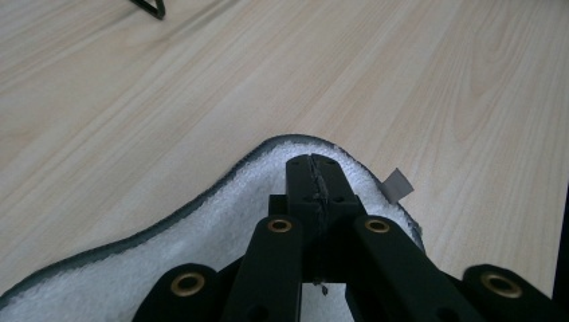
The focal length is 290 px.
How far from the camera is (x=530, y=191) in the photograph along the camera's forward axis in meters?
0.167

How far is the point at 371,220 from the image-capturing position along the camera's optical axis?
0.243 ft

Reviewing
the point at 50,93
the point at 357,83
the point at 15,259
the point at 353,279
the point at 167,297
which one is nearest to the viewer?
the point at 167,297

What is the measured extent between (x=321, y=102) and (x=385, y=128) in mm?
40

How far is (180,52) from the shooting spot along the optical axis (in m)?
0.162

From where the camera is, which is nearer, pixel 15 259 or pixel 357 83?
pixel 15 259

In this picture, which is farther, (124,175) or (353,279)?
(124,175)

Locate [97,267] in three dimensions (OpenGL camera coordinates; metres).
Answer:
(-0.073, -0.041, -0.113)

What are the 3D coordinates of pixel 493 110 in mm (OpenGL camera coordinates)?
(136, 33, -189)

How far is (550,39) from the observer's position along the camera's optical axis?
0.772 feet

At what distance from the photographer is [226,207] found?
0.131 m

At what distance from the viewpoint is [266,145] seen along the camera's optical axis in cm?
14.7

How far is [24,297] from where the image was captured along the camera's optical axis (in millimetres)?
105

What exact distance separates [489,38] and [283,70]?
17.0cm

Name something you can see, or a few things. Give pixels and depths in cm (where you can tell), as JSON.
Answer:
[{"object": "small grey tag", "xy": [399, 185], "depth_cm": 11.0}, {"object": "rack", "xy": [148, 6]}]

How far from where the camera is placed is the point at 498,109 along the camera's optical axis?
191 millimetres

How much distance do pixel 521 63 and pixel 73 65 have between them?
293 millimetres

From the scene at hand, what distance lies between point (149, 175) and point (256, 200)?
0.050m
